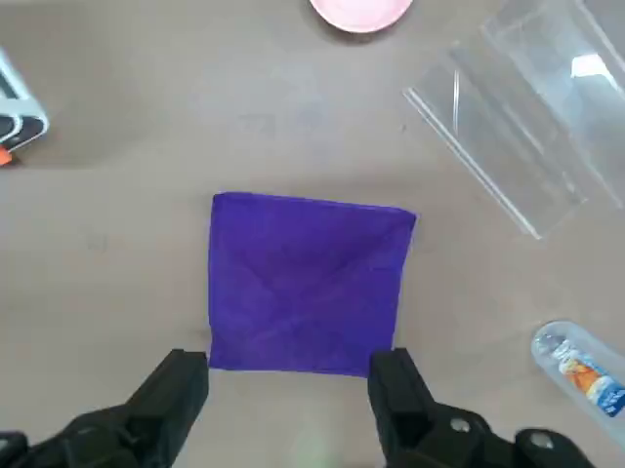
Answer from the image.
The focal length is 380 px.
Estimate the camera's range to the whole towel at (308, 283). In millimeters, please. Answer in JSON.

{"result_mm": 572}

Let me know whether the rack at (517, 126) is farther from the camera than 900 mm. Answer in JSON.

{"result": false}

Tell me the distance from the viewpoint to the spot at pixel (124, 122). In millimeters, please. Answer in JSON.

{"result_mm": 504}

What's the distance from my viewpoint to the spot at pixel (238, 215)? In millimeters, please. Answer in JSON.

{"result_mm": 541}

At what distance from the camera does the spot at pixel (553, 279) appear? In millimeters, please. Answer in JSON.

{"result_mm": 584}

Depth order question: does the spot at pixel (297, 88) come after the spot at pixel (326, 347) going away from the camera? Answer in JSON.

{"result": false}

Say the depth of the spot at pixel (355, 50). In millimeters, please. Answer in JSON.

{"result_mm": 489}

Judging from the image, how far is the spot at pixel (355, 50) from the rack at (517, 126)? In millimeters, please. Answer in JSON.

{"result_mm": 246}

